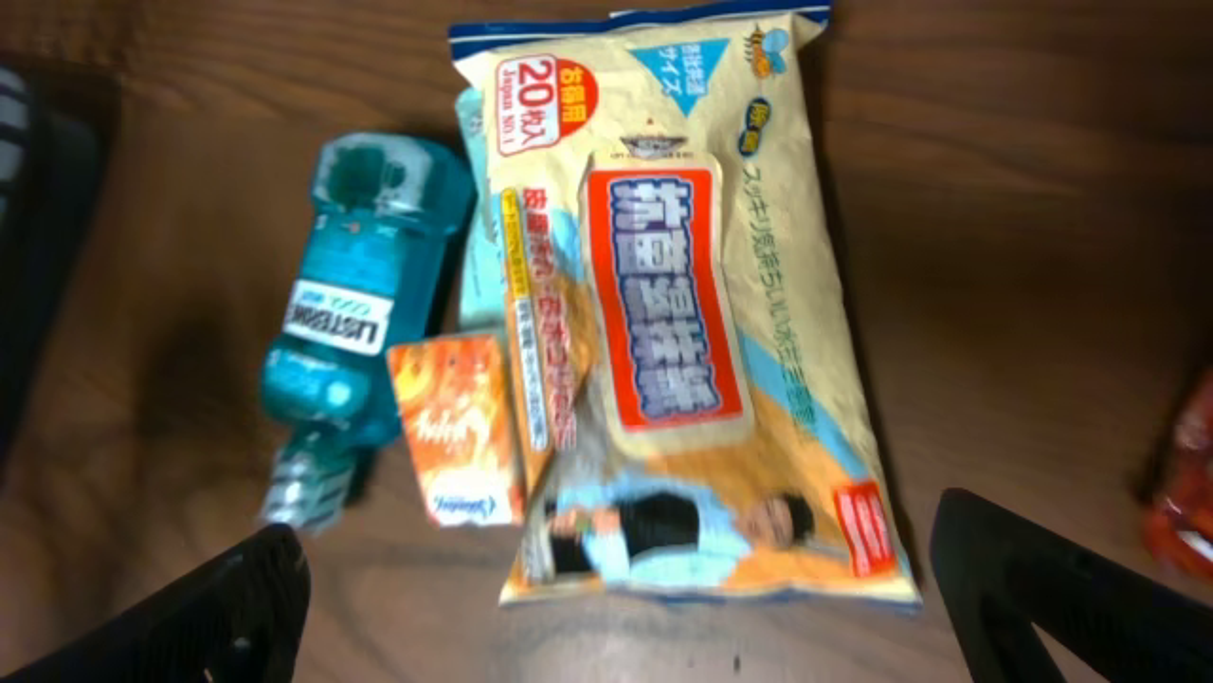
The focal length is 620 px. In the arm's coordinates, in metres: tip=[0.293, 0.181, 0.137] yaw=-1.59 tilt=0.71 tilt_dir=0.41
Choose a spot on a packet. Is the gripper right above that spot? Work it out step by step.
Packet: at (709, 494)
Going straight down, the gripper lands at: (706, 520)
Error right in the picture ≈ 0.001 m
Error up in the picture ≈ 0.007 m
Picture right, in the arm's axes = (cos(yaw), sin(yaw)) = (cos(-1.59), sin(-1.59)) = (-0.019, -1.000)
Picture up, in the arm's axes = (-sin(yaw), cos(yaw)) = (1.000, -0.019)
Move = error right · picture right + error up · picture up = 0.001 · (-0.019, -1.000) + 0.007 · (1.000, -0.019) = (0.007, -0.001) m
Target = tip + move = (0.293, 0.181) + (0.007, -0.001) = (0.300, 0.180) m
Distance to move = √(0.007² + (-0.001)²) = 0.007 m
Lined up (within 0.02 m)? 0.007 < 0.02, so yes
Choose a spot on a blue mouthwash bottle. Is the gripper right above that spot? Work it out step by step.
Blue mouthwash bottle: at (393, 183)
Going straight down, the gripper lands at: (706, 520)
Error right in the picture ≈ -0.130 m
Error up in the picture ≈ 0.130 m
Picture right, in the arm's axes = (cos(yaw), sin(yaw)) = (cos(-1.59), sin(-1.59)) = (-0.019, -1.000)
Picture up, in the arm's axes = (-sin(yaw), cos(yaw)) = (1.000, -0.019)
Move = error right · picture right + error up · picture up = -0.130 · (-0.019, -1.000) + 0.130 · (1.000, -0.019) = (0.132, 0.128) m
Target = tip + move = (0.293, 0.181) + (0.132, 0.128) = (0.425, 0.309) m
Distance to move = √(0.132² + 0.128²) = 0.184 m
Lined up (within 0.02 m)? 0.184 ≥ 0.02, so no
